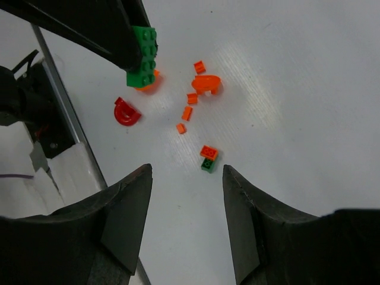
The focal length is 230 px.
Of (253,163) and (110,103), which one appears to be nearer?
(253,163)

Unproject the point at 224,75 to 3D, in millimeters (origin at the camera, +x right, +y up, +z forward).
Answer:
(49, 110, 386)

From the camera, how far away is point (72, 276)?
6.1cm

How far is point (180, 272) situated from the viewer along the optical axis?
0.381 m

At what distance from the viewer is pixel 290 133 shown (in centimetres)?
35.1

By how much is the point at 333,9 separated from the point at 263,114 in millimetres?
187

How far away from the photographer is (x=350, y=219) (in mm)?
33

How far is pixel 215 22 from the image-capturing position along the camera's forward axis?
397 mm

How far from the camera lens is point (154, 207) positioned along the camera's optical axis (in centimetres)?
40.3

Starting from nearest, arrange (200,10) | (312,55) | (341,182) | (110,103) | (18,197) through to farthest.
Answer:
(341,182), (312,55), (200,10), (110,103), (18,197)

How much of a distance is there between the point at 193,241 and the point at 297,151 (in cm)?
21.8

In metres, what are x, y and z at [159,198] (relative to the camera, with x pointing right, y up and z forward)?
(-0.061, -0.099, 0.402)

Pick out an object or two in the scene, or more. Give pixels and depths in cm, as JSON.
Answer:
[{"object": "small dark green brick", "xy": [208, 165], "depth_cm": 36.6}, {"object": "orange brick", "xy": [209, 152], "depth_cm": 36.4}]

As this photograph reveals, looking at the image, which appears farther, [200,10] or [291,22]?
[200,10]

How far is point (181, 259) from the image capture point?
383 mm

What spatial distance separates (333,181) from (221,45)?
0.274 meters

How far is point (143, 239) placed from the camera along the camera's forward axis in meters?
0.404

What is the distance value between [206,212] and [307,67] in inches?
10.83
